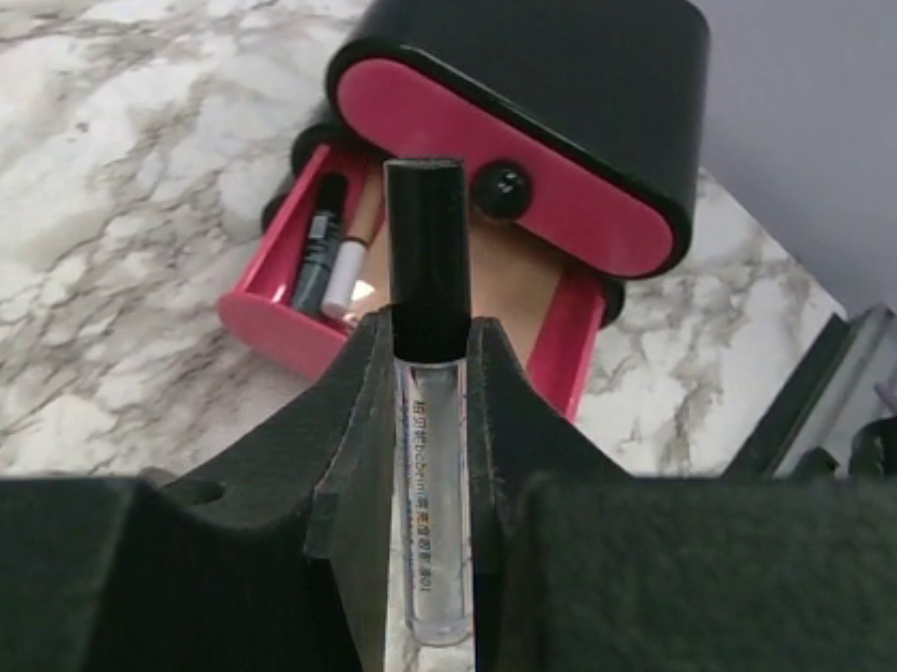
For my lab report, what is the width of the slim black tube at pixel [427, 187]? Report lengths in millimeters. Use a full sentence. The physical width of the slim black tube at pixel [427, 187] comes out to 13 mm.
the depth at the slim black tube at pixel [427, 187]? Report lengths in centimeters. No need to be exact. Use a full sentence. From the lens, the slim black tube at pixel [427, 187] is about 14 cm away.
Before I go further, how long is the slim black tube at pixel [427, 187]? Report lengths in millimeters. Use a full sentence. The real-world length of the slim black tube at pixel [427, 187] comes to approximately 35 mm.
